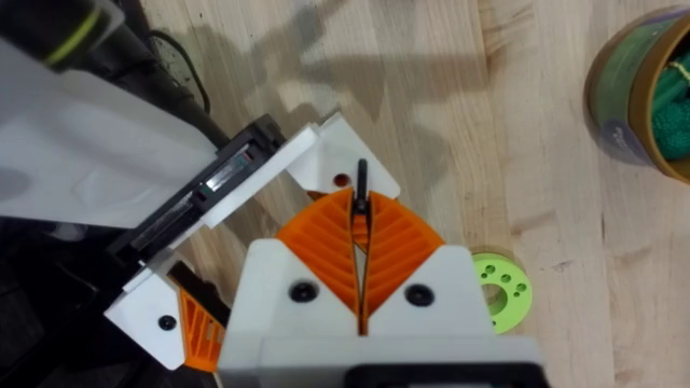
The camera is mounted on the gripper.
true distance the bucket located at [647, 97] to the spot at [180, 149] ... 11.6 in
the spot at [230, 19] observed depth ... 13.8 in
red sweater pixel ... no red sweater in view
